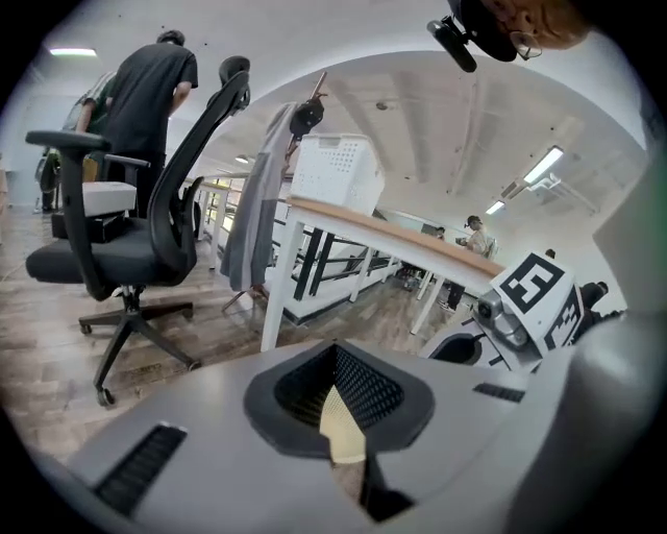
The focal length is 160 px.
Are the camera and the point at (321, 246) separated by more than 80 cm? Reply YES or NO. YES
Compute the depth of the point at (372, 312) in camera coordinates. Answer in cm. 154.2 cm
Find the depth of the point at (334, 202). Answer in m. 0.423 m
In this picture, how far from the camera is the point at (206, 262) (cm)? 131.4 cm
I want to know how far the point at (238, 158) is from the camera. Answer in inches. 177.9 in
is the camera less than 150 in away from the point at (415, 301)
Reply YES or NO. YES
